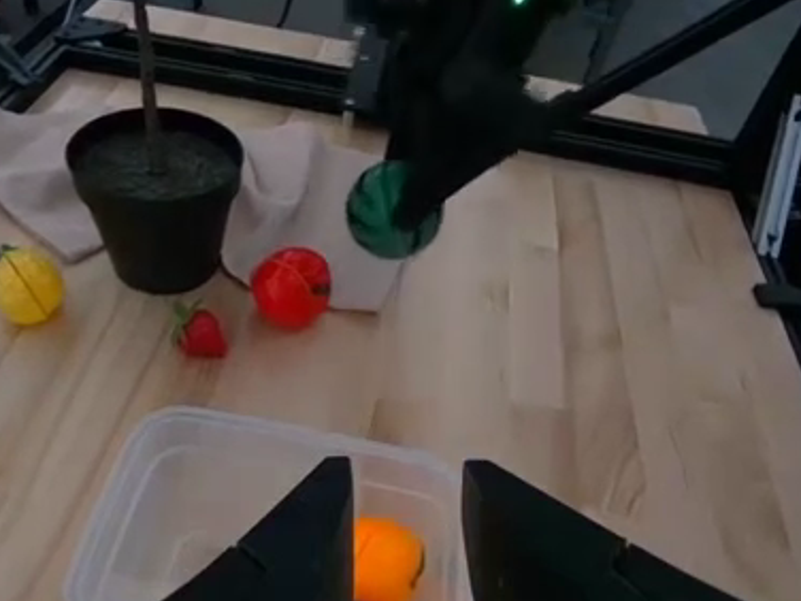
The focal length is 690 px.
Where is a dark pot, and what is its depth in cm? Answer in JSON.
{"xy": [156, 192], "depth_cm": 46.8}
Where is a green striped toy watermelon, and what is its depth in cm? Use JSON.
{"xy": [393, 214], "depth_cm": 42.1}
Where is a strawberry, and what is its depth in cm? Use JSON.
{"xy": [203, 329], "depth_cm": 47.7}
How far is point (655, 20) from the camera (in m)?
3.107
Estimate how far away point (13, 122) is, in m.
0.626
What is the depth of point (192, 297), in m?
0.529
